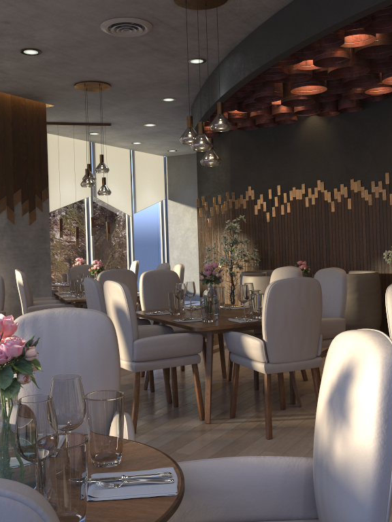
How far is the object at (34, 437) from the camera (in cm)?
129.0
